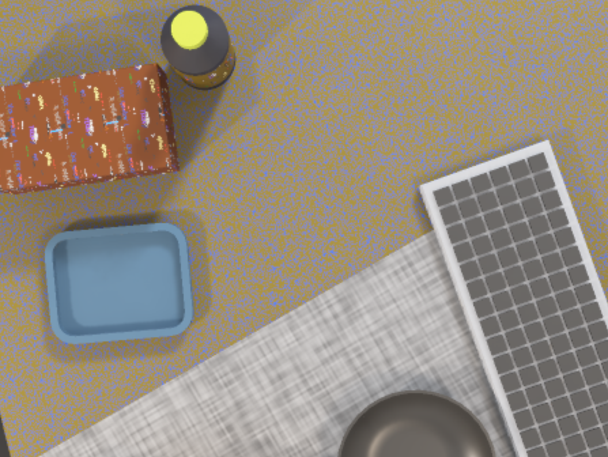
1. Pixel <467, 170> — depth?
~888mm
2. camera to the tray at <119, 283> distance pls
~896mm
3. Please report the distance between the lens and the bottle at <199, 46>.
~782mm
